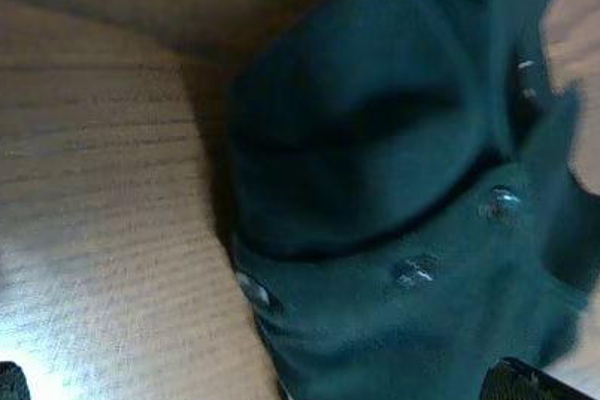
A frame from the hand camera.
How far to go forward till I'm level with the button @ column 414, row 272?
41 mm
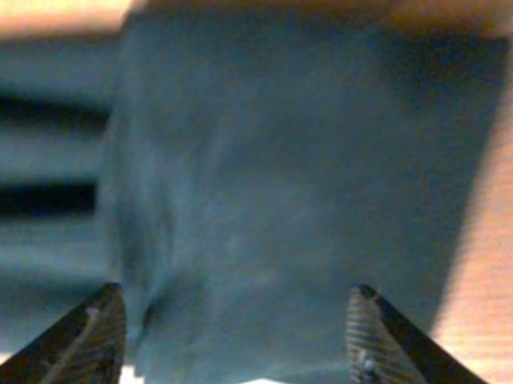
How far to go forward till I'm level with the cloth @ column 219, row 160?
89 mm
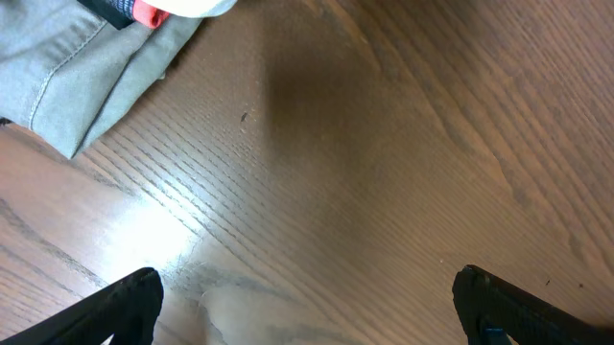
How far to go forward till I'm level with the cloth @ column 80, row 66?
97 mm
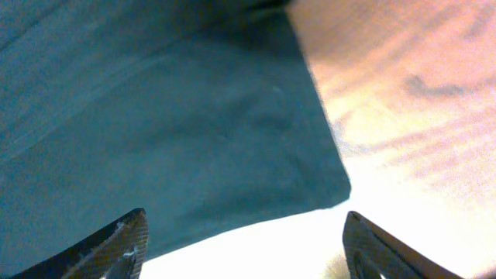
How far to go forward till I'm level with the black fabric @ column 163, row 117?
124 mm
